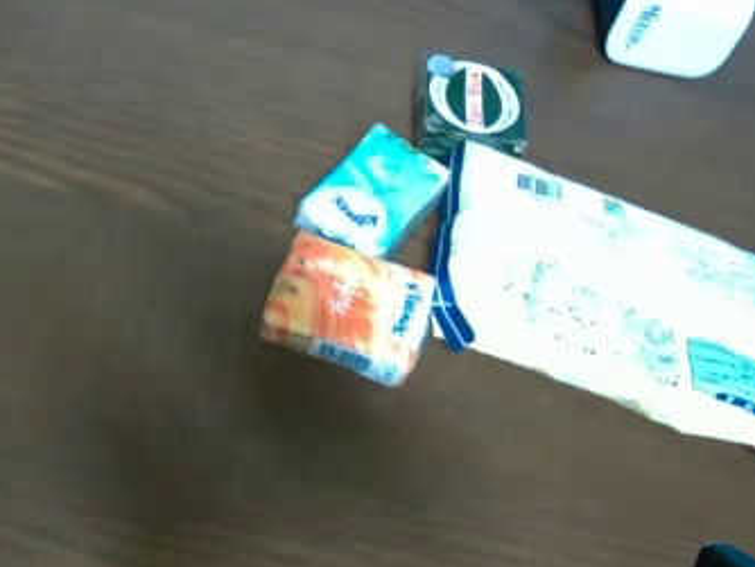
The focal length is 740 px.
If the robot picked up the small barcode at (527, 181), which horizontal direction would it need to carry it to reach the light-blue packet?
[a] left [b] right
-> a
Can you confirm whether the light-blue packet is wider than 1 in?
[a] Yes [b] No
-> a
